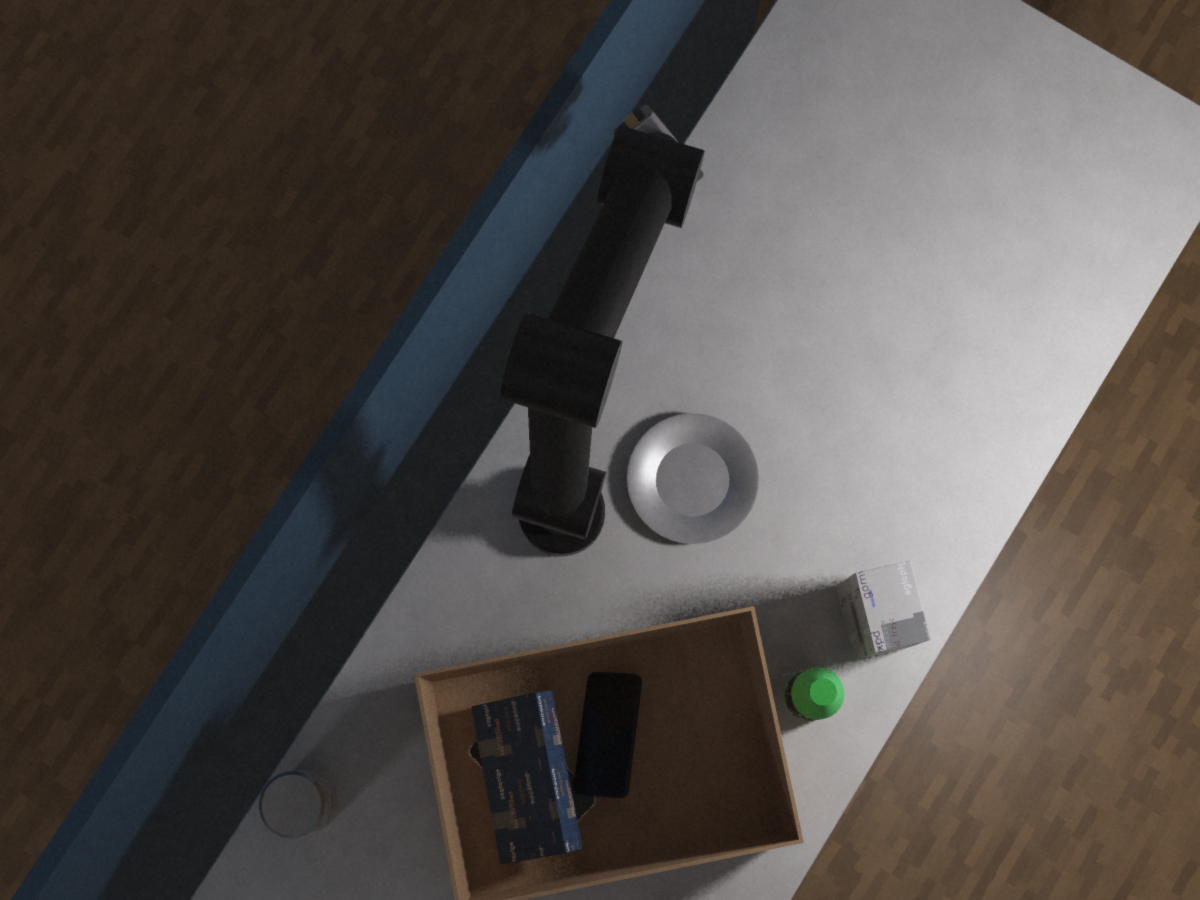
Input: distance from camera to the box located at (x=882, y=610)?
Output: 2.07 m
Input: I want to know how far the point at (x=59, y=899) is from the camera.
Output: 1.98 m
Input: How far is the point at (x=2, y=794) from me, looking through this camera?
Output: 2.86 m
